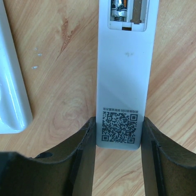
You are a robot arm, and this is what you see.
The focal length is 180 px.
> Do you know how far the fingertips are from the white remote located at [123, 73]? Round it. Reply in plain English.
Measured from the fingertips, the white remote located at [123, 73] is 5 centimetres away.
